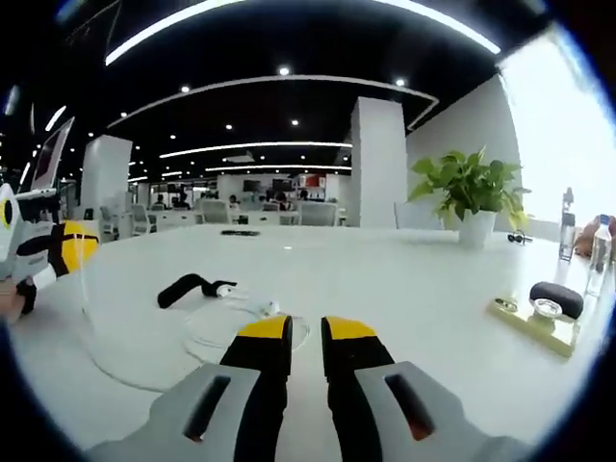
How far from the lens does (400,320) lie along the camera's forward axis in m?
0.187

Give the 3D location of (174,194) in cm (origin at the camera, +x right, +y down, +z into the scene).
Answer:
(-348.0, -90.7, 452.6)

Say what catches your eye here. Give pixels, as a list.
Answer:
- coiled earphones (241, 322)

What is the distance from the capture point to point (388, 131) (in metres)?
2.639

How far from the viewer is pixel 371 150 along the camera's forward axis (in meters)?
2.696

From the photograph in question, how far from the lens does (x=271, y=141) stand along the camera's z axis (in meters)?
4.597

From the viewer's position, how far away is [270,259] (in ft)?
1.430

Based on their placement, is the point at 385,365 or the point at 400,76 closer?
the point at 385,365

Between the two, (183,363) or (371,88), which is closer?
(183,363)

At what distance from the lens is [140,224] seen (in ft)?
8.116

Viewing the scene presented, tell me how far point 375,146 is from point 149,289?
9.989 ft

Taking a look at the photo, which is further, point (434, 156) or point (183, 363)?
point (434, 156)

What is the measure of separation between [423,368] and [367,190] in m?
2.835

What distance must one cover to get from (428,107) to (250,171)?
14.014ft

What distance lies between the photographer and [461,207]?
1.735 feet

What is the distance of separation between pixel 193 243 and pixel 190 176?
5289mm

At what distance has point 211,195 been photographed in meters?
4.843

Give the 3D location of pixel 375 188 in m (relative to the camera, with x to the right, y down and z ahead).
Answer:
(0.988, -0.584, 2.741)
